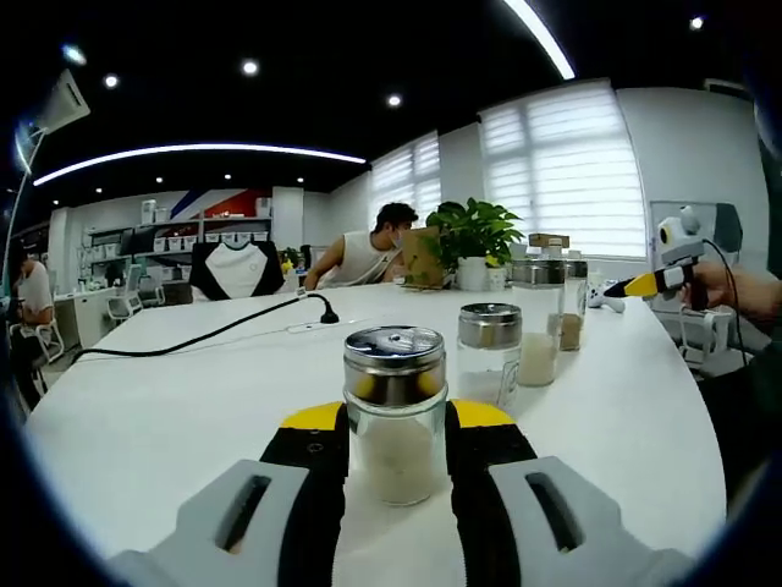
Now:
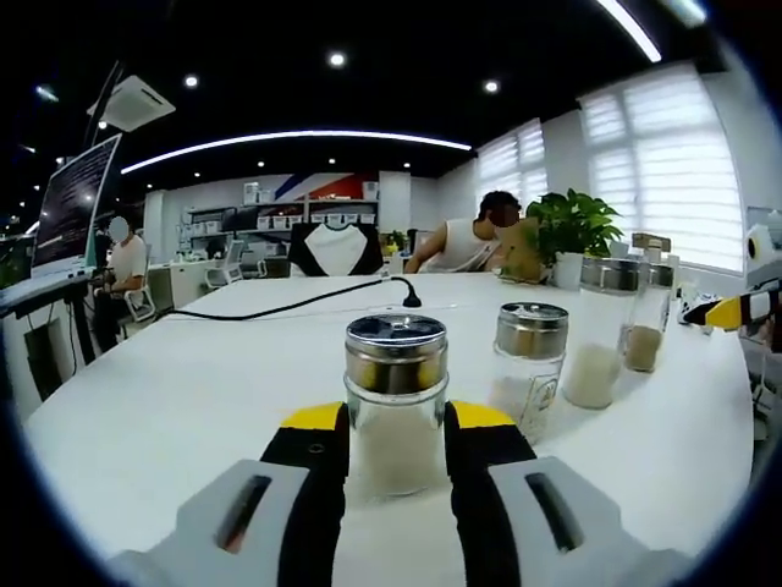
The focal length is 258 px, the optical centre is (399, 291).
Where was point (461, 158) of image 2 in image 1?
[354, 171]
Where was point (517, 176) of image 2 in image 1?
[410, 187]
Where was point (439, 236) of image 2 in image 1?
[336, 250]
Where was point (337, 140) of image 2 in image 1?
[235, 153]
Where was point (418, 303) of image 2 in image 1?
[336, 319]
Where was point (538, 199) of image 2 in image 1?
[435, 209]
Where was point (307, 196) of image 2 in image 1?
[202, 214]
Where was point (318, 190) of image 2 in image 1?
[212, 207]
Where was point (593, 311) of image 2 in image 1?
[527, 304]
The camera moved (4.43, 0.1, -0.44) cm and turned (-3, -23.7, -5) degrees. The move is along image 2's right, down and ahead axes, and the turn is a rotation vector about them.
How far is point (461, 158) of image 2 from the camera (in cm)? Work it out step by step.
Same point in image 1: (354, 171)
Lens distortion: too large to triangulate
Estimated depth: about 438.3 cm
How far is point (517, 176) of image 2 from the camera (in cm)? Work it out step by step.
Same point in image 1: (410, 187)
Lens distortion: too large to triangulate
Estimated depth: about 302.2 cm
